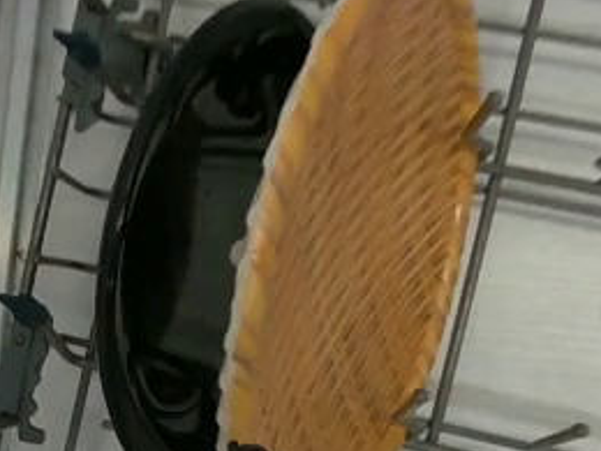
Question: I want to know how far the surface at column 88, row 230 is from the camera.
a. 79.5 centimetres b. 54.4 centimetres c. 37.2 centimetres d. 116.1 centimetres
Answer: c. 37.2 centimetres

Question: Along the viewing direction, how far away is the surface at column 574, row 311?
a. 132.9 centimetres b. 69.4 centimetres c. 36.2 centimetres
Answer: c. 36.2 centimetres

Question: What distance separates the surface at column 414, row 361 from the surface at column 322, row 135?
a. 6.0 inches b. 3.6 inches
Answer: a. 6.0 inches

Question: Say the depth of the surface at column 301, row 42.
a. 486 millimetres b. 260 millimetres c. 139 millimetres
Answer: b. 260 millimetres

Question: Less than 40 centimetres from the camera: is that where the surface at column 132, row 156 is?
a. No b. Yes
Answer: b. Yes

